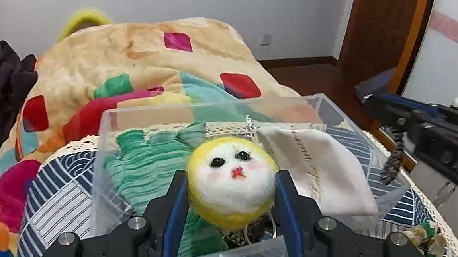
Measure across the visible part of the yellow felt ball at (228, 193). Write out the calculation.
True span ≈ 4.7 cm
Edge pixels: (224, 228), (236, 137)
Span in the image = √((236 − 224)² + (228 − 137)²) = 92 px
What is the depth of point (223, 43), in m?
0.768
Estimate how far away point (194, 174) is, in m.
0.114
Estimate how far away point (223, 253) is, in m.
0.121
